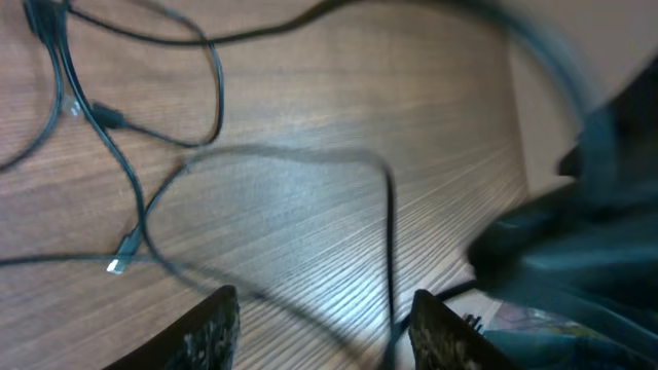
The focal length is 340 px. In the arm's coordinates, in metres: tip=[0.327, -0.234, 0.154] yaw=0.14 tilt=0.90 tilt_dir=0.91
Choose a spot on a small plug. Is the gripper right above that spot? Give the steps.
Small plug: pixel (131, 241)
Spot straight below the gripper: (155, 256)
Gap right in the image ≈ -0.015 m
Gap up in the image ≈ 0.011 m
Image right, in the arm's axes = (cos(yaw), sin(yaw)) = (cos(0.14), sin(0.14)) = (0.990, 0.140)
Image up, in the arm's axes = (-sin(yaw), cos(yaw)) = (-0.140, 0.990)
Move = gap right × image right + gap up × image up = -0.015 × (0.990, 0.140) + 0.011 × (-0.140, 0.990) = (-0.016, 0.009) m
Goal = tip + move = (0.327, -0.234) + (-0.016, 0.009) = (0.311, -0.225) m
Distance to move = √((-0.016)² + 0.009²) = 0.018 m
Lined up (within 0.02 m)? 0.018 < 0.02, so yes
